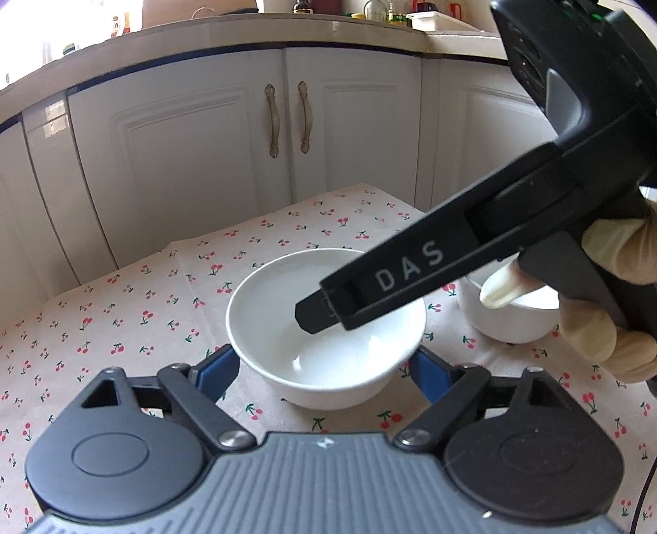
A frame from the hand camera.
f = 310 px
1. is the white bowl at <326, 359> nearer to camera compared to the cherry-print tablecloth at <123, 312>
Yes
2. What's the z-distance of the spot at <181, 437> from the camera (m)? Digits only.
0.056
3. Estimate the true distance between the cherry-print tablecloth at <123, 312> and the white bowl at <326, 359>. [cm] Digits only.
20.2
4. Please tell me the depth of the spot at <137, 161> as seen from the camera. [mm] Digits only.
409
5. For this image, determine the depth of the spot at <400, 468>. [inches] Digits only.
2.0
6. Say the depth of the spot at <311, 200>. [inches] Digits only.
15.5
